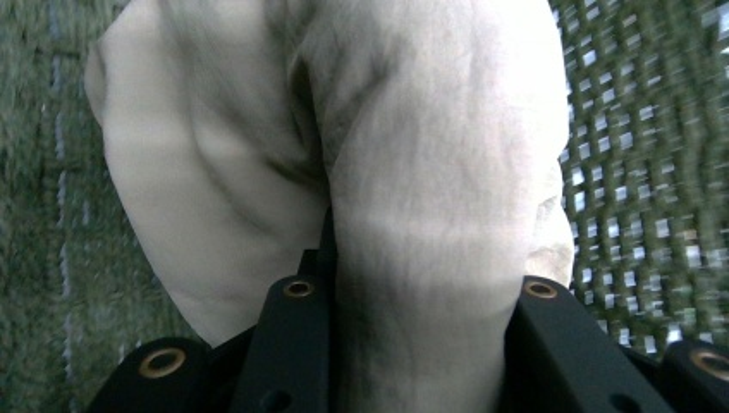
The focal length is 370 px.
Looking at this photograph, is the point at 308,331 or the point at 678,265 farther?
the point at 678,265

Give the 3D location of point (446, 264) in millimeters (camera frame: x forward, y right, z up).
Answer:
(65, 14, -10)

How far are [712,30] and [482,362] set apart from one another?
193mm

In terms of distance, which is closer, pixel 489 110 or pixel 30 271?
pixel 489 110

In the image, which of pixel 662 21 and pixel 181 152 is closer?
pixel 181 152

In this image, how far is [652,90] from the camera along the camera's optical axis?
0.602 ft

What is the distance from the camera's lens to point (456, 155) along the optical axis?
0.065 m

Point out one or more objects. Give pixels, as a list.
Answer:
- cloth (344, 129)

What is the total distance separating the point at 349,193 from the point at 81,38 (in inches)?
5.98

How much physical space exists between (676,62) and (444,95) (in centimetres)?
17.8

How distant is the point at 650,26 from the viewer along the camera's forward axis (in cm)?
18.2

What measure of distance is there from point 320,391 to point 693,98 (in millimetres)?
210

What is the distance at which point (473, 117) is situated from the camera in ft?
0.213

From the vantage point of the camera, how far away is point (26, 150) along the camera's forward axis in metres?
0.141

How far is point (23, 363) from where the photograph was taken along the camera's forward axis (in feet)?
0.454

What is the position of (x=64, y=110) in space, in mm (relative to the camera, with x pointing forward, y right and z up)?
(147, -119, 38)

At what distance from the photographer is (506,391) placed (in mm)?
69

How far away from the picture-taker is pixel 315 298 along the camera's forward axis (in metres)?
0.072
